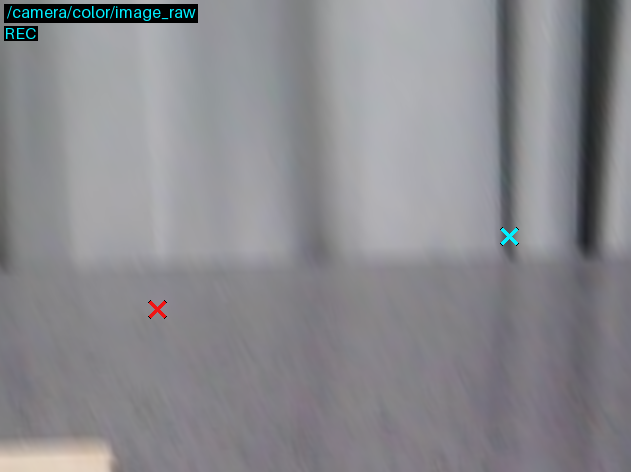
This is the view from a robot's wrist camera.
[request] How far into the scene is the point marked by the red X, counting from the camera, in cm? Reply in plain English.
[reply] Maybe 70.9 cm.
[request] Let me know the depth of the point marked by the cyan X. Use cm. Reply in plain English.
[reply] Roughly 80.9 cm from the viewpoint.
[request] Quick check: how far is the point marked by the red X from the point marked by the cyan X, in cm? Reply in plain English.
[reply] About 25.0 cm apart.
